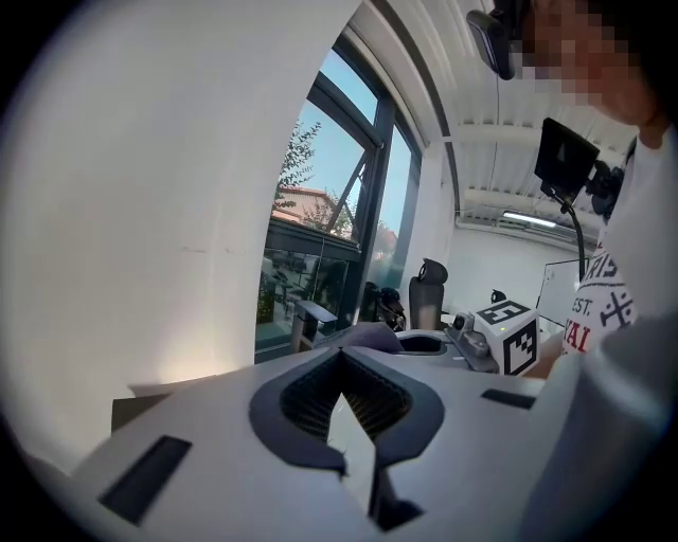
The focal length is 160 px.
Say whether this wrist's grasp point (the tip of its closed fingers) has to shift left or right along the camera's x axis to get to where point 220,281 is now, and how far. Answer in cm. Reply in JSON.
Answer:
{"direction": "left", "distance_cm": 23.7}

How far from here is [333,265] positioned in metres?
1.08

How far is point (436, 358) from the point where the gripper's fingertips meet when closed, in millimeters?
103

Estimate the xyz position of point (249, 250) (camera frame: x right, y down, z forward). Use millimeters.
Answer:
(-186, -42, 296)

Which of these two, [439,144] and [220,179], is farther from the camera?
[439,144]

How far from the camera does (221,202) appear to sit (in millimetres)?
233

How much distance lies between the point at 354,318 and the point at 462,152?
2671 millimetres

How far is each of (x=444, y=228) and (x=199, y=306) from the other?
9.784 ft

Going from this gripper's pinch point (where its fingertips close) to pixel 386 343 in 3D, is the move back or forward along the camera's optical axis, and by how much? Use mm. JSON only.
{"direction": "forward", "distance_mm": 57}

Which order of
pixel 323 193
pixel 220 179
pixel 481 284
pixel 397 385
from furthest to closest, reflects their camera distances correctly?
pixel 481 284, pixel 323 193, pixel 220 179, pixel 397 385

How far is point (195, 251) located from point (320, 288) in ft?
2.81

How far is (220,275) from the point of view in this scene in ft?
0.85

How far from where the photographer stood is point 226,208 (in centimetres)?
24.1

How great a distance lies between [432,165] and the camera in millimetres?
1562

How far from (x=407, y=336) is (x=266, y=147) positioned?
423mm

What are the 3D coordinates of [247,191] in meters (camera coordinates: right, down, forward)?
(-0.180, -0.154, 0.261)

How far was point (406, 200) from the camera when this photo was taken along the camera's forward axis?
1732 millimetres

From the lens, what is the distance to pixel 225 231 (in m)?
0.25

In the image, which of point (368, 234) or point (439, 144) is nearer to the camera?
point (368, 234)

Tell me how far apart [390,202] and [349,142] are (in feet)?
2.50

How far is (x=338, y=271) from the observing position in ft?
3.71

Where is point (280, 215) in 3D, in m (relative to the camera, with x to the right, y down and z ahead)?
(-0.277, -0.254, 0.677)

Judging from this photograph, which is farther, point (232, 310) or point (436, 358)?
point (232, 310)

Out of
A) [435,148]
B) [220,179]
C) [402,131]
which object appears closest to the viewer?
[220,179]

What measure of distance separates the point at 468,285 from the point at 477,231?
58.48 inches

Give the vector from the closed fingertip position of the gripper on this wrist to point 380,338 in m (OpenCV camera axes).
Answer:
(0.036, 0.022, 0.059)

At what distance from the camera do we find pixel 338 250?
91.8cm
